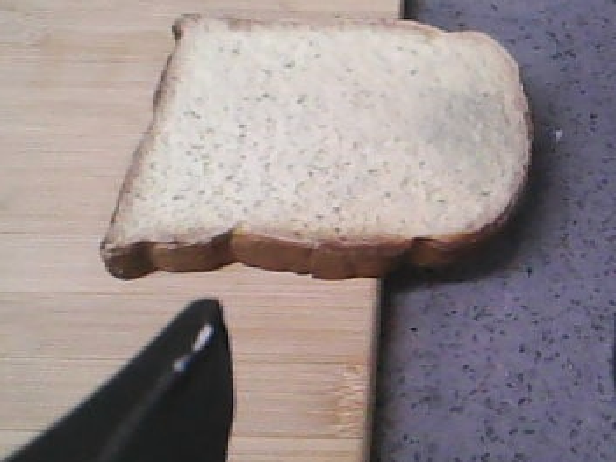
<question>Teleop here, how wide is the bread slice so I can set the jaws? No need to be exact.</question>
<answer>5 inches</answer>
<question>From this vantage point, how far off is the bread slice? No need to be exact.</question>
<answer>12 inches</answer>
